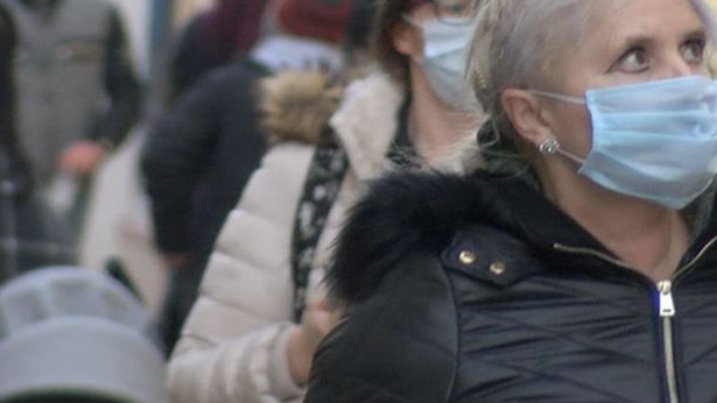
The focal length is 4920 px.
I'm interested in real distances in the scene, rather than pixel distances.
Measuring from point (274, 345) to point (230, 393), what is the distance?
0.13 metres

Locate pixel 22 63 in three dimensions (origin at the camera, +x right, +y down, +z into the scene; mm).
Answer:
(-1266, -521, 18575)

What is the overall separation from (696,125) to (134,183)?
17.4 m

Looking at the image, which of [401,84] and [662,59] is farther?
[401,84]

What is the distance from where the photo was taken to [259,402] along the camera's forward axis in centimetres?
795

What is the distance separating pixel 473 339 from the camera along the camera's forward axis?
19.1 feet

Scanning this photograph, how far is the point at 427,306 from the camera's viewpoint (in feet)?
19.3

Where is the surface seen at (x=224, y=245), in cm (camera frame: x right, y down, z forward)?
(-23, 7, 827)

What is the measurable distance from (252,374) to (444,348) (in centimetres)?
213

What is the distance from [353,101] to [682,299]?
2.47 metres

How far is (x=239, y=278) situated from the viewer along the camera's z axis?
8196 mm

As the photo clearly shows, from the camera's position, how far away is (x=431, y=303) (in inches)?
232

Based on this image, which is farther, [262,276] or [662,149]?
[262,276]

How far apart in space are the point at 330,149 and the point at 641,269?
7.68ft

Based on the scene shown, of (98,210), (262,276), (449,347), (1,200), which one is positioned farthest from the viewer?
(98,210)

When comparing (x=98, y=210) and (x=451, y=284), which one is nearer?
(x=451, y=284)

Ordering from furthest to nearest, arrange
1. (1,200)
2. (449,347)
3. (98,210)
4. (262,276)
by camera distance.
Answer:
(98,210) > (1,200) > (262,276) > (449,347)

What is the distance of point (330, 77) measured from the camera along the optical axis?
28.9ft

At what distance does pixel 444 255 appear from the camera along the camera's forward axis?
5956 millimetres

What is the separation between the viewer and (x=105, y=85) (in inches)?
743

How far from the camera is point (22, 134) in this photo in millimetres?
18447

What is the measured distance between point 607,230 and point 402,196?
0.26 m

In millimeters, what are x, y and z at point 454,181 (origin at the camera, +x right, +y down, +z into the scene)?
(118, -25, 6090)
